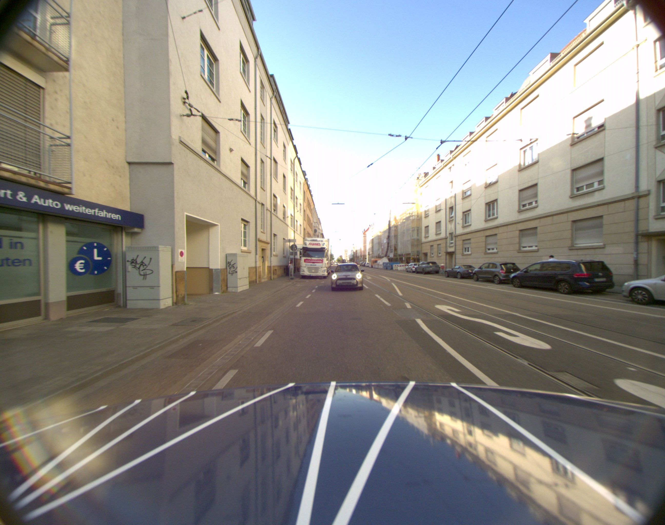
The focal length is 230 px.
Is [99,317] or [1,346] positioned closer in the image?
[1,346]

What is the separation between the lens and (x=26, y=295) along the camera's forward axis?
511 centimetres

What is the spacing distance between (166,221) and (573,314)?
12718mm

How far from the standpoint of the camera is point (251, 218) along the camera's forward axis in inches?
565

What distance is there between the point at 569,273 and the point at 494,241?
12047mm

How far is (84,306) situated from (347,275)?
9.71m

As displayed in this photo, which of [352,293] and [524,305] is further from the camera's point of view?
[352,293]

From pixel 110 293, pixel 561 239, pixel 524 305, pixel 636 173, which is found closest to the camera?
pixel 110 293

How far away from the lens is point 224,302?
29.4ft

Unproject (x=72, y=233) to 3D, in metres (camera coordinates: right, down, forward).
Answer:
(-7.83, -0.93, 6.99)

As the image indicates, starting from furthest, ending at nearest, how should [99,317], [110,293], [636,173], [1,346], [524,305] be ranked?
[636,173]
[524,305]
[110,293]
[99,317]
[1,346]

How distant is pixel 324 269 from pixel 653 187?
62.9 feet

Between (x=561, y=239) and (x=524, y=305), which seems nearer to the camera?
(x=524, y=305)

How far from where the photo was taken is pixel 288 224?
25.7 meters

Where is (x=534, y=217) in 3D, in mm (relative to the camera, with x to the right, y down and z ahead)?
(14894, -3503, 17333)

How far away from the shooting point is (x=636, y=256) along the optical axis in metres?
11.5

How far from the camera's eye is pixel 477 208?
24.5 m

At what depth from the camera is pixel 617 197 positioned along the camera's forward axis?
12.3m

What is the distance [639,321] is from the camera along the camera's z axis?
615 centimetres

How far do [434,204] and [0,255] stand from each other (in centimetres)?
3821

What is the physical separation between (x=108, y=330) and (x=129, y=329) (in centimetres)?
38

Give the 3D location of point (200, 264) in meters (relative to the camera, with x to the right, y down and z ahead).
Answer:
(-6.19, -0.03, 10.82)

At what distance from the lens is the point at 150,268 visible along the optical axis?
6789 mm
